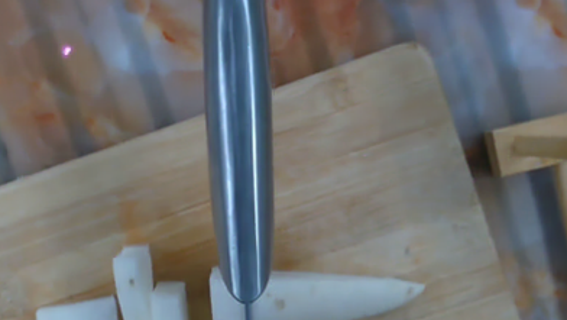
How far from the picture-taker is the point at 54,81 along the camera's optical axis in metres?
0.31

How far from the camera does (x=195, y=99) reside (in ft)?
1.03

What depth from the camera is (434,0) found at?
317 millimetres

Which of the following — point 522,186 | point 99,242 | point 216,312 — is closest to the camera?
point 216,312

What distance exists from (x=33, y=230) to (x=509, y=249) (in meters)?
0.23

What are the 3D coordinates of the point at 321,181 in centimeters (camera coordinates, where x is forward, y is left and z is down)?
(29.9, -1.8, 1.0)

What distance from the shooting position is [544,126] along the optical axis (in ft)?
1.01

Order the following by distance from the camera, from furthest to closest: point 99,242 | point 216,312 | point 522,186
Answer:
point 522,186 → point 99,242 → point 216,312

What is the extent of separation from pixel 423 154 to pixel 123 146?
0.449 feet

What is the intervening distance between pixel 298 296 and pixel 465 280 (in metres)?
0.08

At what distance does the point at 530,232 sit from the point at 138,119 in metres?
0.20

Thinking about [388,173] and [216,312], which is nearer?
[216,312]

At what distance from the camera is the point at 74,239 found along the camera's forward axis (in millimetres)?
298

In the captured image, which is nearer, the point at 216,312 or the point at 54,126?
the point at 216,312

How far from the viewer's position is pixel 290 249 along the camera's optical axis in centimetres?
29.9

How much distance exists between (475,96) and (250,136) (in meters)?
0.18

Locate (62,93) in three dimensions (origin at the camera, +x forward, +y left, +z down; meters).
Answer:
(0.313, 0.106, -0.032)

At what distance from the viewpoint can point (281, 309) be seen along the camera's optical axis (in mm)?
282

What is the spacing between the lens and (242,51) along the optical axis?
0.533 ft

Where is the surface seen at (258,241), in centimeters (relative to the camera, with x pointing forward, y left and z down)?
(17.2, 0.7, 2.2)

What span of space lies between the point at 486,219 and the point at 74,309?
198 mm

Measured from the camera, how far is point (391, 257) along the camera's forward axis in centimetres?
30.0

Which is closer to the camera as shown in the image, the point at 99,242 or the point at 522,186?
the point at 99,242
